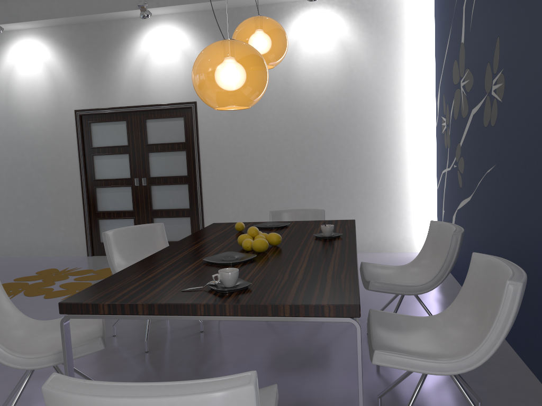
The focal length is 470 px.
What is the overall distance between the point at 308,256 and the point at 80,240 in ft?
17.1

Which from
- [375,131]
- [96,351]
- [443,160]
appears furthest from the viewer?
[375,131]

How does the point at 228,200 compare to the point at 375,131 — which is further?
the point at 228,200

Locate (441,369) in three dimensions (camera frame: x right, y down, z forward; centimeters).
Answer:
(65, 64, 179)

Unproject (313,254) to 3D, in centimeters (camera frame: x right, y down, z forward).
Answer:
(22, 26, 242)

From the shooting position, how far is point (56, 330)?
2.39m

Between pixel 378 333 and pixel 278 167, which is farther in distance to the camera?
pixel 278 167

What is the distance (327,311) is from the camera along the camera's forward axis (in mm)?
1605

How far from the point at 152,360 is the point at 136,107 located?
4.13m

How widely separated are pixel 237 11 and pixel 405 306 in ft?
13.8

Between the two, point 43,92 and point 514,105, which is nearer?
point 514,105

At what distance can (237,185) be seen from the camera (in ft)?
20.4

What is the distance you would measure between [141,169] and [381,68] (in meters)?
3.42

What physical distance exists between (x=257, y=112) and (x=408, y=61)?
196 centimetres

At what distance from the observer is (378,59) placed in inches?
226

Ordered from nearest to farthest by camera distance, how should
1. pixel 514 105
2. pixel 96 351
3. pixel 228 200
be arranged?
pixel 96 351 < pixel 514 105 < pixel 228 200

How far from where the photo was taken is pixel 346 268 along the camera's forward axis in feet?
6.85

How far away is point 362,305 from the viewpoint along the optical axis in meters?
3.98

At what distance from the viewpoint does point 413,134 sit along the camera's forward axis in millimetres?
5771

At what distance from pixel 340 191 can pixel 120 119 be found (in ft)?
10.3

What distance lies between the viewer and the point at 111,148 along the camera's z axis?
6476mm

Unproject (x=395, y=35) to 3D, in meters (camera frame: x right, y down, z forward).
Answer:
(1.50, -2.03, 5.68)

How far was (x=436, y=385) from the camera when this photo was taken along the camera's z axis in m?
2.57
